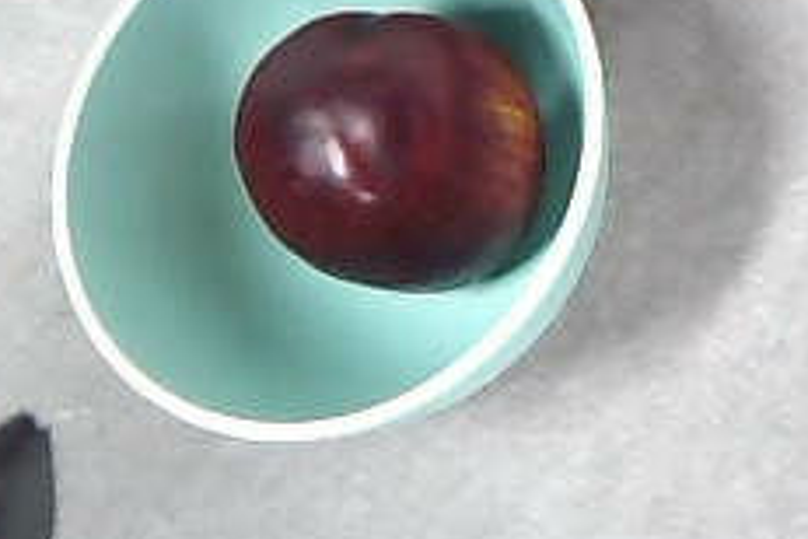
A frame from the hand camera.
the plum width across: 63mm
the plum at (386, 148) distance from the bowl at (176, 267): 60mm
